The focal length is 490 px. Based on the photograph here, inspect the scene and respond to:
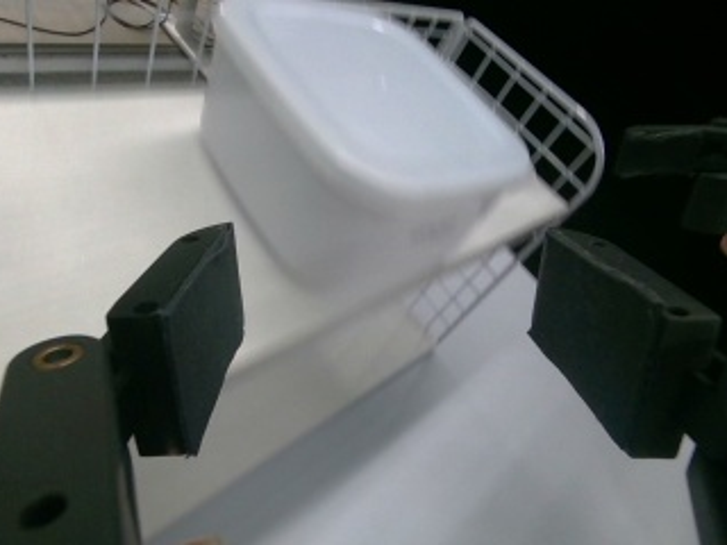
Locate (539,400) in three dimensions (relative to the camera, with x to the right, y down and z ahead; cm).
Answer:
(18.2, 13.2, 51.0)

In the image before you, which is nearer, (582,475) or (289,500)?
(289,500)

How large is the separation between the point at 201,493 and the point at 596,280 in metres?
0.30

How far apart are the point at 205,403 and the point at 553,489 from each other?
44.5cm

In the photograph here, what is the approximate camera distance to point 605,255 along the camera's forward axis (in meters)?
0.09

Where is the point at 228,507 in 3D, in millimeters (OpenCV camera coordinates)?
(-89, 156, 324)

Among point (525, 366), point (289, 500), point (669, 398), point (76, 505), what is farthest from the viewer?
point (525, 366)

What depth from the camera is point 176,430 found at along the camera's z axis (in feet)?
0.26

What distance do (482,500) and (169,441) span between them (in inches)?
15.37

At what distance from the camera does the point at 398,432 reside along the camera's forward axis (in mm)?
417

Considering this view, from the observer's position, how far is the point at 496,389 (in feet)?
1.62

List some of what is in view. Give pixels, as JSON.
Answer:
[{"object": "container", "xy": [353, 126]}]

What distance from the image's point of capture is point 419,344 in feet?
1.55

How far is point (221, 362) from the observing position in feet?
0.32

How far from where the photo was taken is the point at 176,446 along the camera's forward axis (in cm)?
7.9

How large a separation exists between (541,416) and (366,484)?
21.6cm

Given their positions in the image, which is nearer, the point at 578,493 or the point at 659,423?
the point at 659,423

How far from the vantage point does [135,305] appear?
0.247ft
